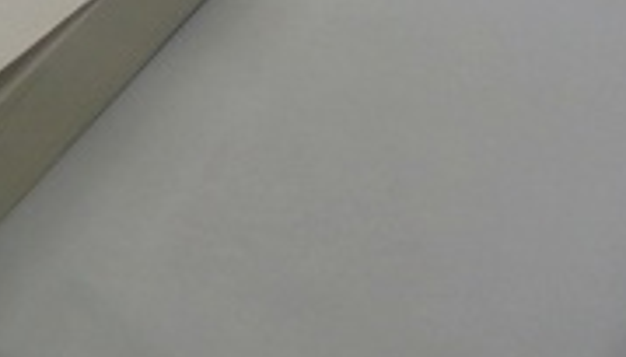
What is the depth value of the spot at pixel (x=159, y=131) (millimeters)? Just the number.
115
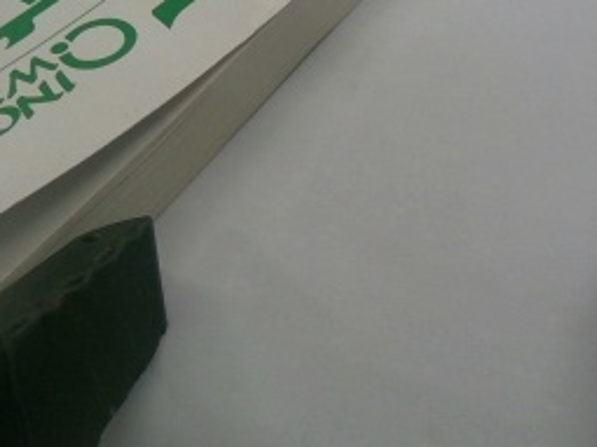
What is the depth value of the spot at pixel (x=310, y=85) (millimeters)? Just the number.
125
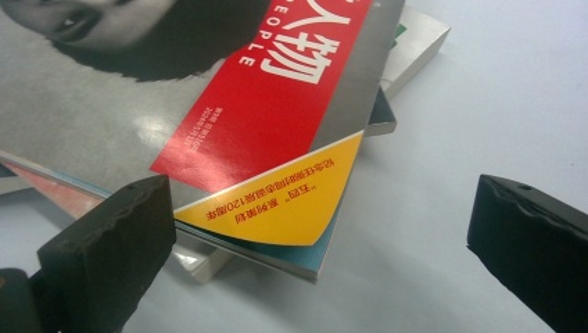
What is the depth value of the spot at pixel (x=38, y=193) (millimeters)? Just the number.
139
